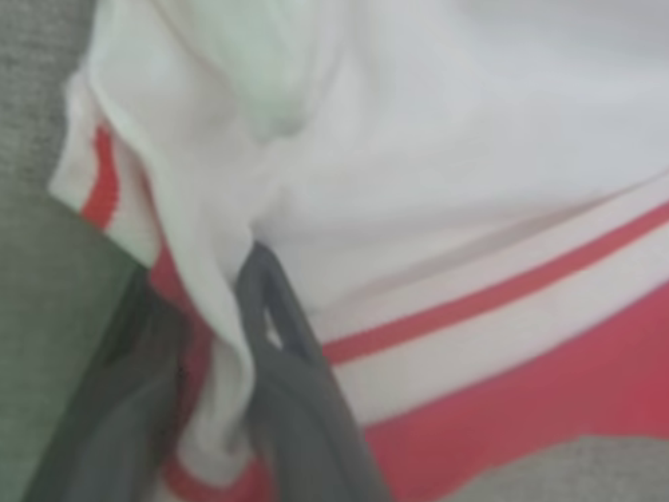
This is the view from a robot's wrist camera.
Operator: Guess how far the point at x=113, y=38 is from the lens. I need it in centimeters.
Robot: Approximately 7.7 cm.
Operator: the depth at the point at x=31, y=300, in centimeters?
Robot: Its depth is about 8.3 cm.
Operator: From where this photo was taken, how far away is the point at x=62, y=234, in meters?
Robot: Somewhere near 0.083 m.
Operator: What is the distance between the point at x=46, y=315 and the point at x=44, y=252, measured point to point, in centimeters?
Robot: approx 0.9 cm
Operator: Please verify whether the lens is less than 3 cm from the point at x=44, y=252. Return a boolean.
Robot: False
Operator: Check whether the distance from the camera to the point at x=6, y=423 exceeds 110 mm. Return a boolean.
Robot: False
